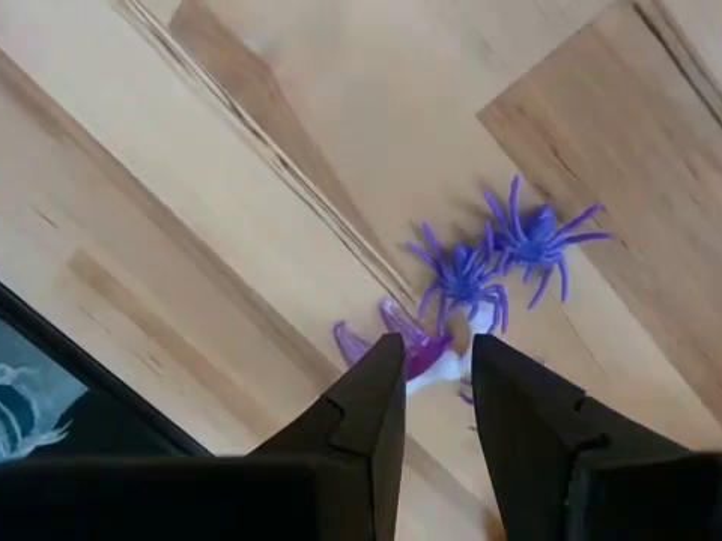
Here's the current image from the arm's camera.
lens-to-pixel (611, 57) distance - 3.6 in
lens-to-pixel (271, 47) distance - 4.4 in
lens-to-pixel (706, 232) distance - 4.0 in
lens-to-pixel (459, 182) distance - 4.5 in
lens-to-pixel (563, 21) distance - 3.6 in
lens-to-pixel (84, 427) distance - 9.1 in
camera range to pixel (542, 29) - 3.6 in
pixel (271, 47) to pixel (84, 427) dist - 8.0 in
